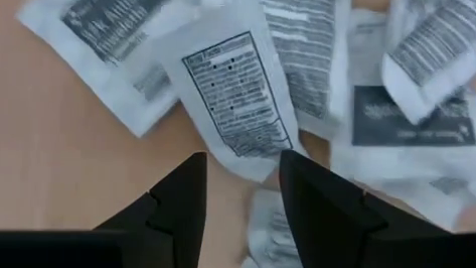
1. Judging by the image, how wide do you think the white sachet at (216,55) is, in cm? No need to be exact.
About 3cm, judging by the image.
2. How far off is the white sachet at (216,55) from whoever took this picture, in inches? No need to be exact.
The camera is 4in from the white sachet at (216,55).
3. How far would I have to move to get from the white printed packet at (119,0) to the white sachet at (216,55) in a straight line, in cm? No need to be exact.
3cm or so.
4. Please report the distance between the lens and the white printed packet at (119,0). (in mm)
The depth is 98mm.
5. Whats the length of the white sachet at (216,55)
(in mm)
Somewhere around 51mm.
